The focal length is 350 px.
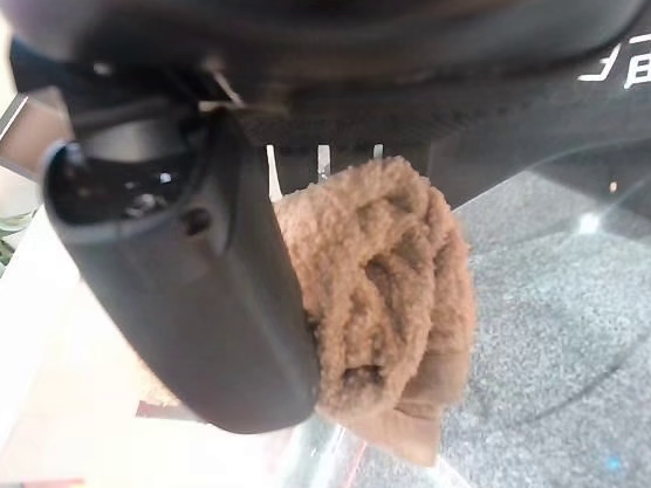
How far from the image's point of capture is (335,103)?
0.06 meters

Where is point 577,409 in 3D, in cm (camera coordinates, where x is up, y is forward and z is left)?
(-18.1, 38.8, -27.6)

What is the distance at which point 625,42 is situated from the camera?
0.13 m

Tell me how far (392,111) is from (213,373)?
59 millimetres

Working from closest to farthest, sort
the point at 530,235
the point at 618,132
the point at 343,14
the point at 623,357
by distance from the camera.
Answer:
the point at 343,14, the point at 618,132, the point at 623,357, the point at 530,235

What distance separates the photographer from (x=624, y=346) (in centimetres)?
38.7

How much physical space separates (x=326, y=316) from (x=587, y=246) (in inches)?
19.58

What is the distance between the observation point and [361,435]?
92 mm

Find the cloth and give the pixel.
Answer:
(395, 279)

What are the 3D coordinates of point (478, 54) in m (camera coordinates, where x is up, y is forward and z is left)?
(0.027, 0.050, -0.022)

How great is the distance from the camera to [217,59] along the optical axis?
0.166 feet

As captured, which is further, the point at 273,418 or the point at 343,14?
the point at 273,418

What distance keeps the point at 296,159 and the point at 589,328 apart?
46.5 centimetres

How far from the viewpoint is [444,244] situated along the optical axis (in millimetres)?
87

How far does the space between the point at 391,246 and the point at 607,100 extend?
0.12 m

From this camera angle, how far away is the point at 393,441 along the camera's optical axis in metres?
0.09

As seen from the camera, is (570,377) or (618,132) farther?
(570,377)

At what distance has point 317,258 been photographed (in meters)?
0.08
